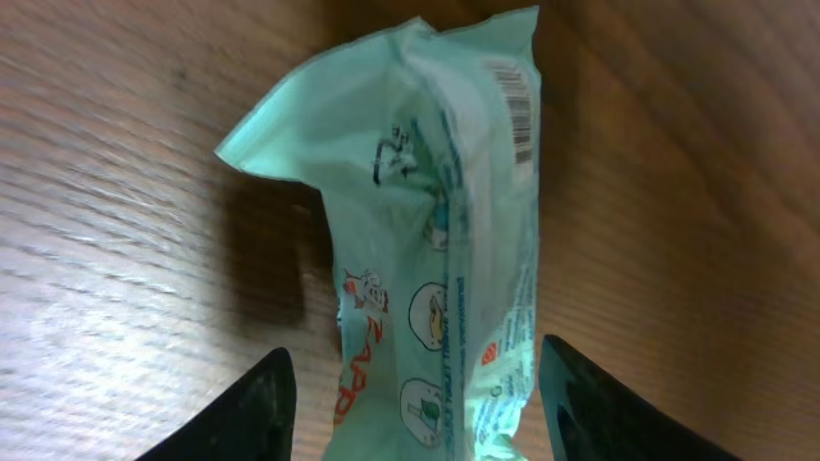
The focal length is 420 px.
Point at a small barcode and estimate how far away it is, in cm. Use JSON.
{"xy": [510, 78], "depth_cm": 8.2}
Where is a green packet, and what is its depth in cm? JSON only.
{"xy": [397, 123], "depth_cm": 7.7}
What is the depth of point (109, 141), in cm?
8.7
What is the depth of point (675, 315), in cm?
16.1
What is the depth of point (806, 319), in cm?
19.3
